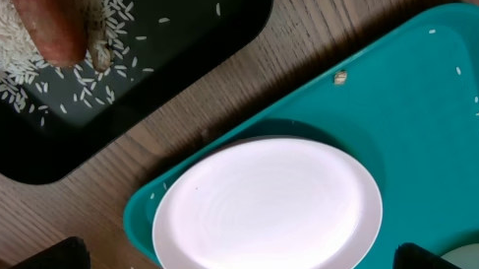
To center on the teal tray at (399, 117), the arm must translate right.
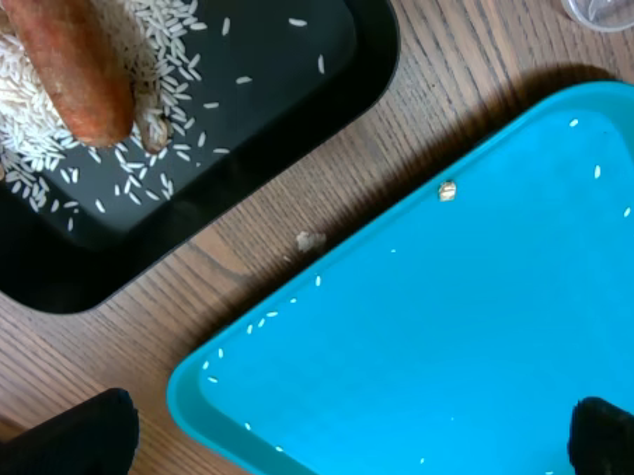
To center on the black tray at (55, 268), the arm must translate left.
